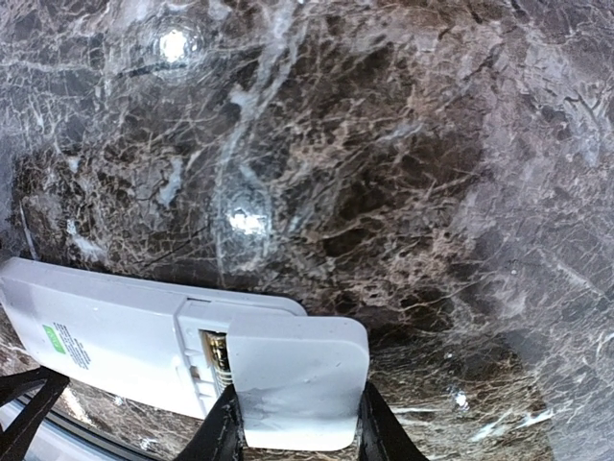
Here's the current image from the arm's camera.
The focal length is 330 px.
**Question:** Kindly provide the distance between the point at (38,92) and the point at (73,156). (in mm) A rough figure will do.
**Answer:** 26 mm

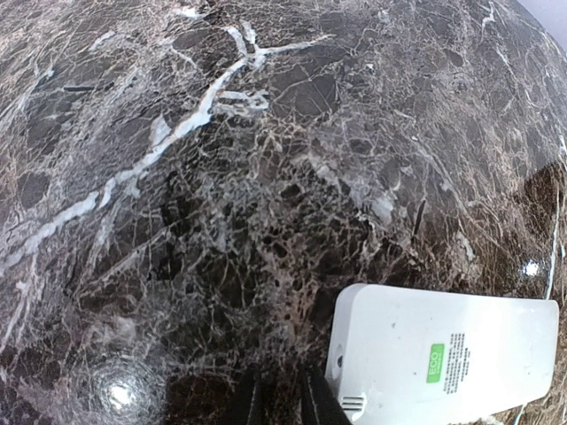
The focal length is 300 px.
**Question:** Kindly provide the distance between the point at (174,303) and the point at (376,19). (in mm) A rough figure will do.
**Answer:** 188 mm

